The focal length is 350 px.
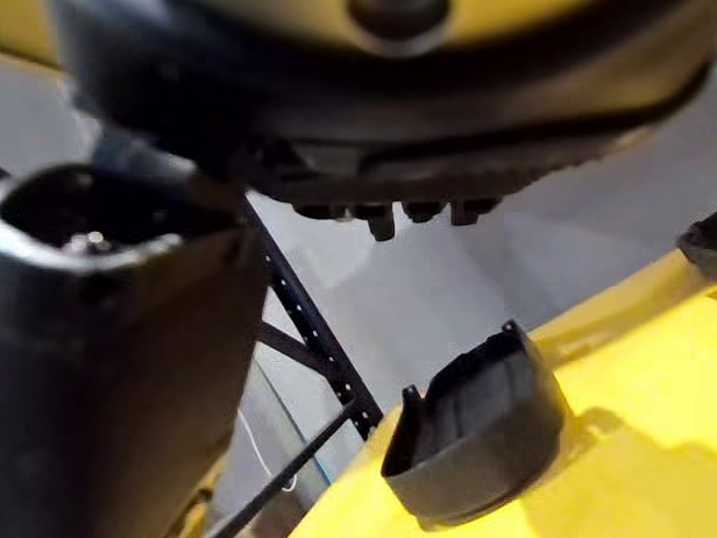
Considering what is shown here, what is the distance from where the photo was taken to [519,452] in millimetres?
217

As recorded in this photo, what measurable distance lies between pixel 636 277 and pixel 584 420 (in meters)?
0.280

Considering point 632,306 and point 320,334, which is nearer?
point 632,306

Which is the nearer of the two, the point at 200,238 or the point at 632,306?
the point at 200,238

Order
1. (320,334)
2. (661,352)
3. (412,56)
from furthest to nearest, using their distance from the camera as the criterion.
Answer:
(320,334), (661,352), (412,56)

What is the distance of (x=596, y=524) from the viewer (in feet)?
0.517

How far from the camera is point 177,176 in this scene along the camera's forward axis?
5.3 cm

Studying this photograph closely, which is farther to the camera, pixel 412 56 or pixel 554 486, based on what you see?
pixel 554 486

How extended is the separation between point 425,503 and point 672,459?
0.141 m

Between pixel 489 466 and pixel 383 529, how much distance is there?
131 mm

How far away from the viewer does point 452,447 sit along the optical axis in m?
0.219

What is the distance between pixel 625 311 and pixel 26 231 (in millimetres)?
448

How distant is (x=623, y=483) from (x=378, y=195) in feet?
0.662

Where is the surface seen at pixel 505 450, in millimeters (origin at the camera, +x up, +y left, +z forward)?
(-112, -91, 216)

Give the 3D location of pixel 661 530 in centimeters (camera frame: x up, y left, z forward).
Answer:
(-10.4, -12.0, 13.4)

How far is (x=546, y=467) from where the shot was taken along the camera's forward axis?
219 millimetres

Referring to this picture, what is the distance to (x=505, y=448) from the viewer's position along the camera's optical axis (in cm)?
21.6

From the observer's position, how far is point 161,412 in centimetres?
5.0

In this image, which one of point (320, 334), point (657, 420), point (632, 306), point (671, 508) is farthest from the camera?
point (320, 334)

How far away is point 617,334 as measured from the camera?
12.71 inches

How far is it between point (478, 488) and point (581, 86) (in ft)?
0.773

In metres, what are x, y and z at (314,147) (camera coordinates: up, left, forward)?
(0.019, 0.007, 0.055)

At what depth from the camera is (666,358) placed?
9.48 inches
